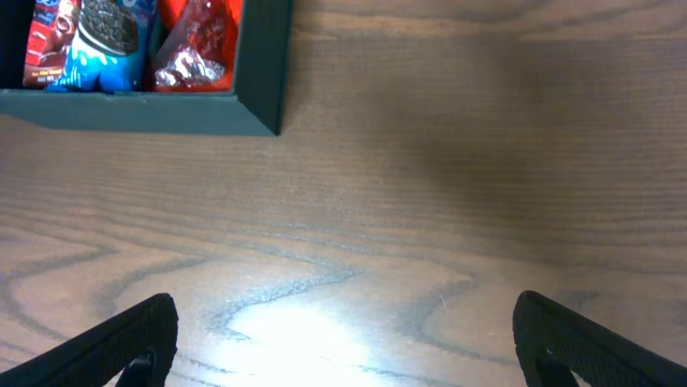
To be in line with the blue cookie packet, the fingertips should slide 14.7 centimeters to the left.
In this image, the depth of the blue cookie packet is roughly 21.7 centimeters.
